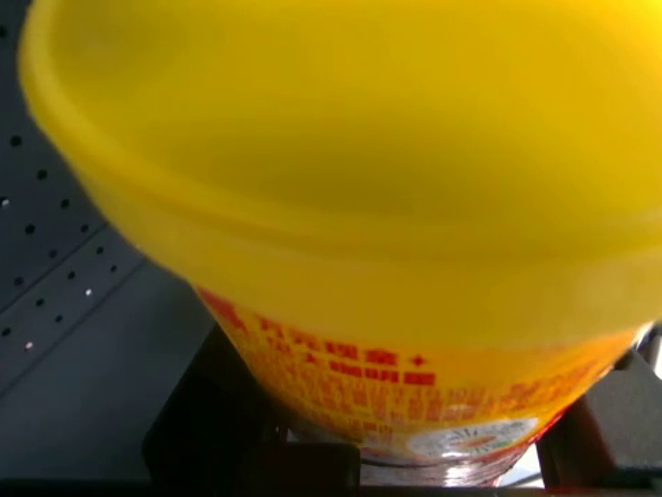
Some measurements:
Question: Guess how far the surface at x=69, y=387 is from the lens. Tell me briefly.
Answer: Close to 31.4 cm.

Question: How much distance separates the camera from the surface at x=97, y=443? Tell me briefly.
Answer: About 29.2 cm.

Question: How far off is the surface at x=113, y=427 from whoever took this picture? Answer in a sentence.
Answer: Its depth is about 29.8 cm.

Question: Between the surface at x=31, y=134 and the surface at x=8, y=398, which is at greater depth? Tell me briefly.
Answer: Farther: the surface at x=8, y=398

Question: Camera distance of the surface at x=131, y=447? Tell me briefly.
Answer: Around 28.9 cm.

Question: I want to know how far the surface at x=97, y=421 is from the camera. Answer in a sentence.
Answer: It's 30.1 cm away.

